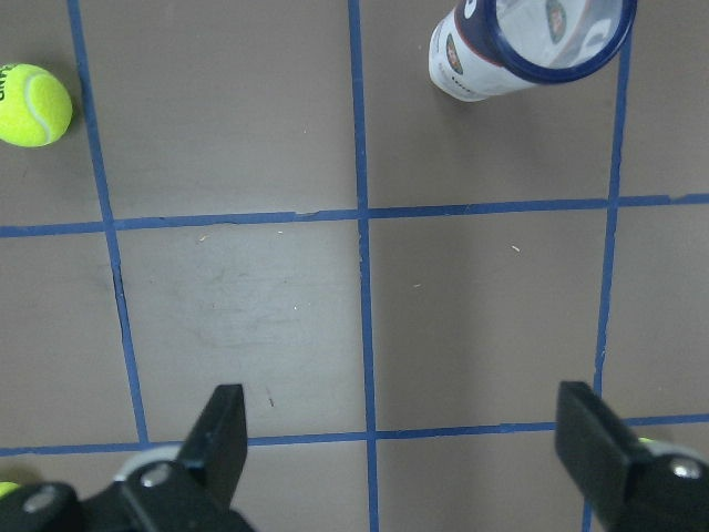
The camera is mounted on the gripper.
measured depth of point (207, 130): 46.7 cm.
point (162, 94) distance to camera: 45.8 cm.
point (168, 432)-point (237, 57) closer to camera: Point (237, 57).
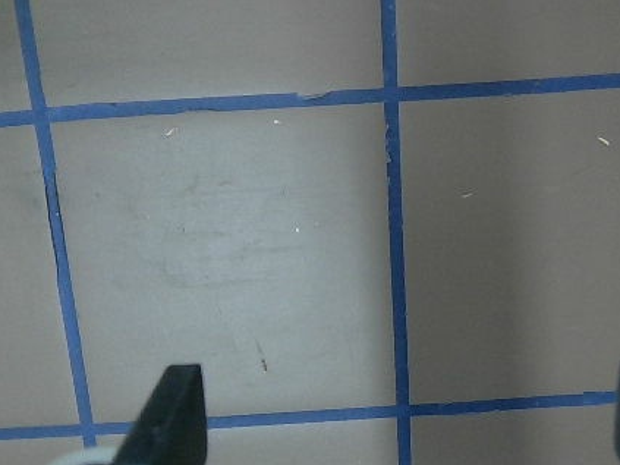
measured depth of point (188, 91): 46.8 cm.
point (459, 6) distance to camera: 44.4 cm.
